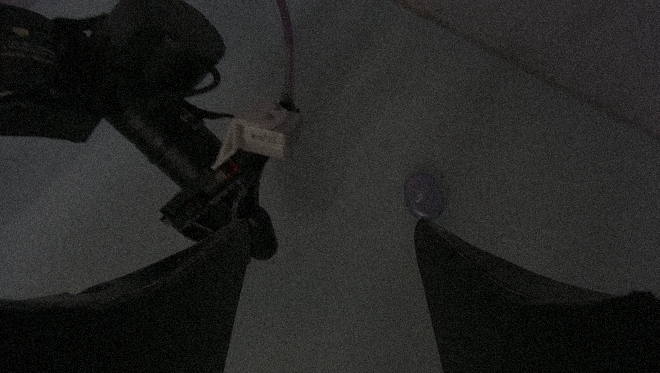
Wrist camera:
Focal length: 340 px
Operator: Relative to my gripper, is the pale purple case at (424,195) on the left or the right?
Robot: Should be right.
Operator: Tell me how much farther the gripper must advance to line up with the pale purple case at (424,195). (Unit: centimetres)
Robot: 18.1 cm ahead.
